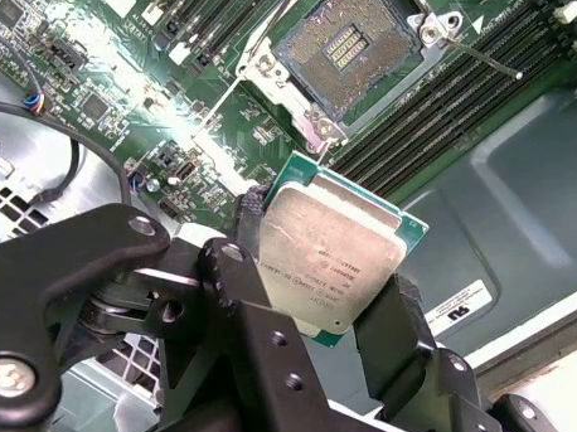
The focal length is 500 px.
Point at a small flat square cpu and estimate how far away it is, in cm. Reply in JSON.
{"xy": [338, 238], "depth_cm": 14.6}
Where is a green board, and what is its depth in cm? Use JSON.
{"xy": [112, 62], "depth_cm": 26.4}
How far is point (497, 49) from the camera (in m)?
0.256
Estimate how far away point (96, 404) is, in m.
0.295
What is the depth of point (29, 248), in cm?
8.6
